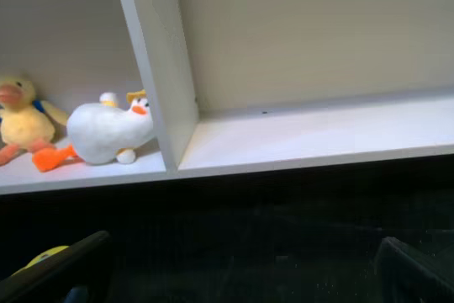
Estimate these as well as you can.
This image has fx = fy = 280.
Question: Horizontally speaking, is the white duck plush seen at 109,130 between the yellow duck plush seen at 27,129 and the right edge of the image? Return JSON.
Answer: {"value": "yes"}

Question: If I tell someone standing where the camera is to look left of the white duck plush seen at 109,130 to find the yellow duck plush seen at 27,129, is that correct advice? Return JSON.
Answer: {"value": "yes"}

